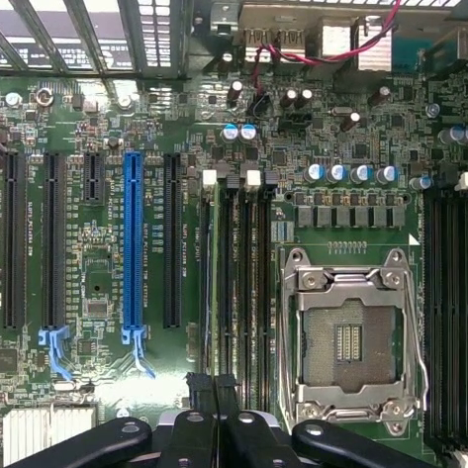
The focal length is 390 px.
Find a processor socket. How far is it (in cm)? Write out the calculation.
Position in the image: (350, 365)
Edge pixels: (352, 420), (354, 267)
Apparent size = sqrt((354 - 352)^2 + (420 - 267)^2) = 153 px
Actual size ≈ 8.3 cm
Depth = focal length * actual size / apparent size = 390 * 8.3 / 153 = 21.2 cm
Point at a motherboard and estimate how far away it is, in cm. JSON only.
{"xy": [212, 225], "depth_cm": 20.4}
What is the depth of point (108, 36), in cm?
16.9
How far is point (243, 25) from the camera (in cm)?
19.0
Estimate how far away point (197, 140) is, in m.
0.210
